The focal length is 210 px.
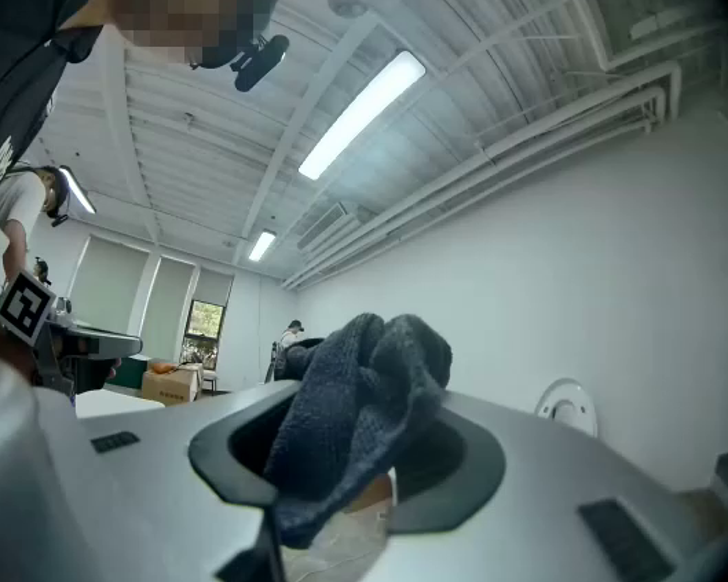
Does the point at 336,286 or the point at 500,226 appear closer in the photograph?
the point at 500,226

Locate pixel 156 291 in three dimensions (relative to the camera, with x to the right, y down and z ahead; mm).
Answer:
(-4028, 49, 2963)

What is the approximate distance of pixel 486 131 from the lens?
130.1 centimetres

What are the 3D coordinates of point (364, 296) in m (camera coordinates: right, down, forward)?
(0.002, 0.075, 2.825)

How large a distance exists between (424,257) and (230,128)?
2278 millimetres

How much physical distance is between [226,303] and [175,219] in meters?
1.915

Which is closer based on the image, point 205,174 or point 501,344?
point 501,344

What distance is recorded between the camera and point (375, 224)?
2149 mm

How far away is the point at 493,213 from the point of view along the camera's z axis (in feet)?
5.319

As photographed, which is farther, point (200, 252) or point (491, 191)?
point (200, 252)

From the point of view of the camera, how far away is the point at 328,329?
11.084 feet

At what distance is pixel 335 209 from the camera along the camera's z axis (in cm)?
222.2

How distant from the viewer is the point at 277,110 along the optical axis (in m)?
1.243

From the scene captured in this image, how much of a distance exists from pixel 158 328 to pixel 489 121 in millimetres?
5601

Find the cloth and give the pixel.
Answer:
(362,407)

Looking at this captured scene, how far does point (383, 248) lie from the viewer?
2.573m

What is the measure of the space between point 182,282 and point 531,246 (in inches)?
207.54

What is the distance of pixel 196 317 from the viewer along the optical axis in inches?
132.79
